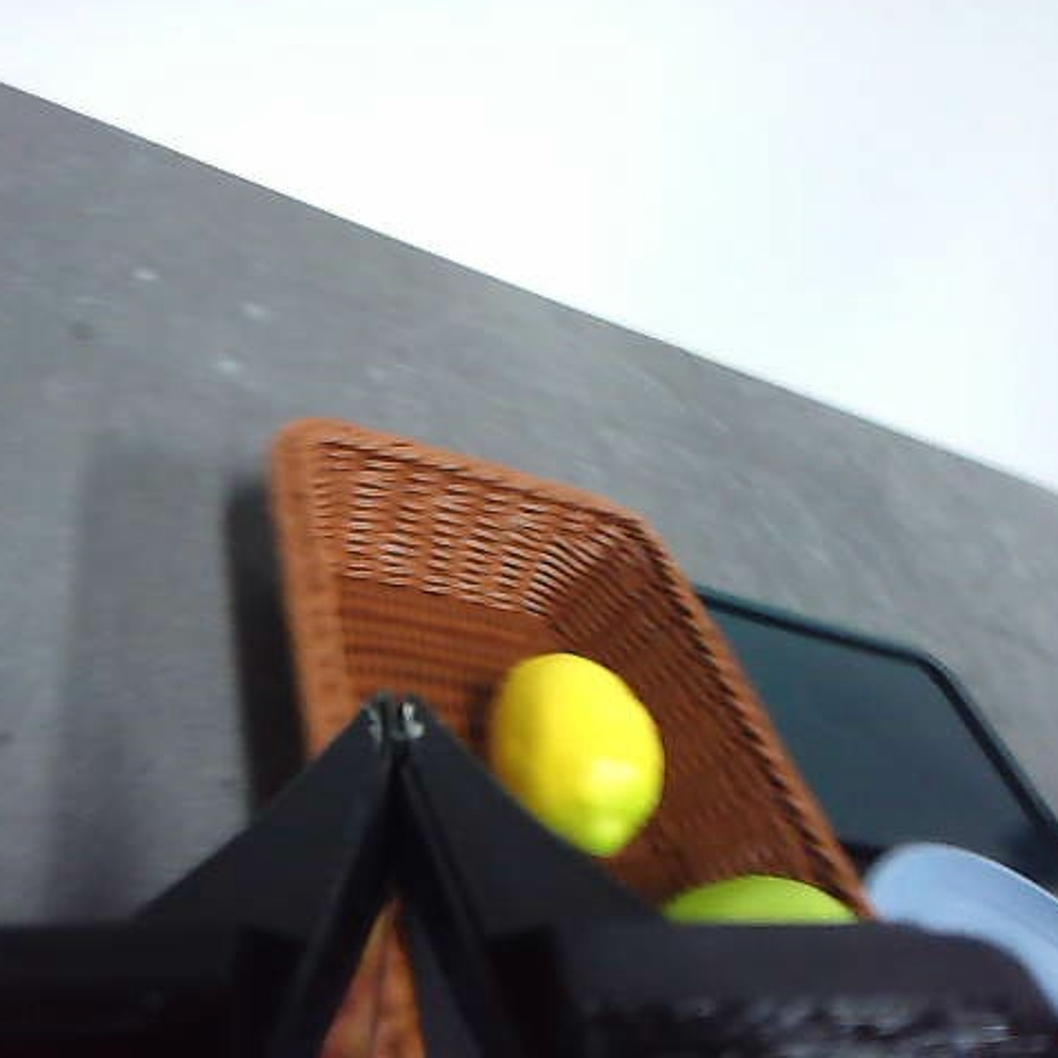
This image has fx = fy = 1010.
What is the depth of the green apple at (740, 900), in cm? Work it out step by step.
Actual size ≈ 4.6 cm
Endpoints: (674, 900), (834, 900)
Size in the image = 834 − 674 = 160 px
Depth = focal length × actual size / size in the image = 1010 × 4.6 / 160 = 29.0 cm
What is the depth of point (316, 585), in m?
0.33
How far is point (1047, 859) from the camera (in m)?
0.52
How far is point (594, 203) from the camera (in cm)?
78.7
